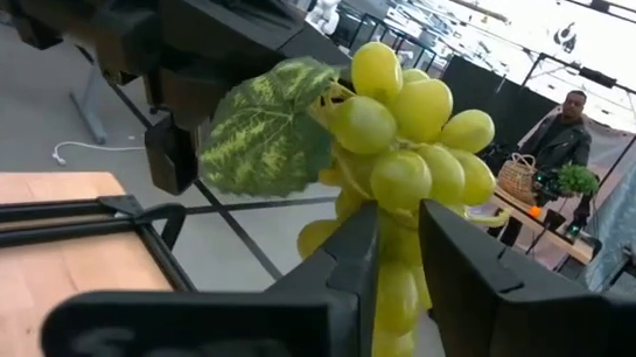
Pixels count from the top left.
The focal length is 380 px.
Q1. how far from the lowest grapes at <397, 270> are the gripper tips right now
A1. 1.7 centimetres

